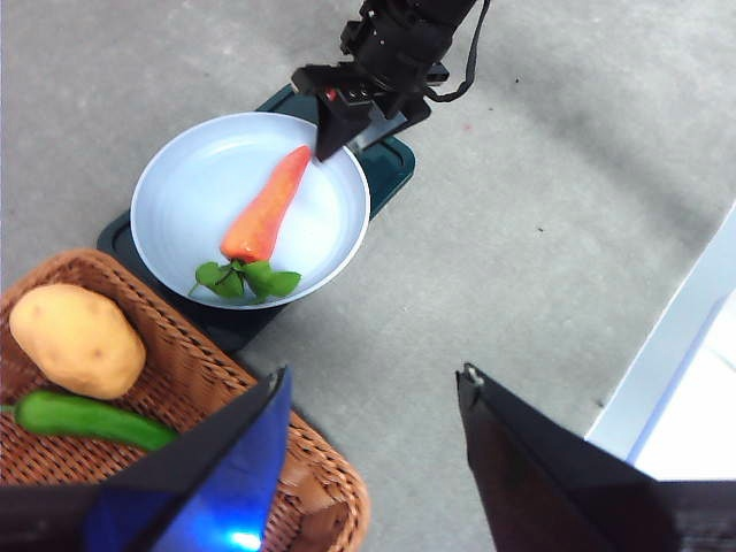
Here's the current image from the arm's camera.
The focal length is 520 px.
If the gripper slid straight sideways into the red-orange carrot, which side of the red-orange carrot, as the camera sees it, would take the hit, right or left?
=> right
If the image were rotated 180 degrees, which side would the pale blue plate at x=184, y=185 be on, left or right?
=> right
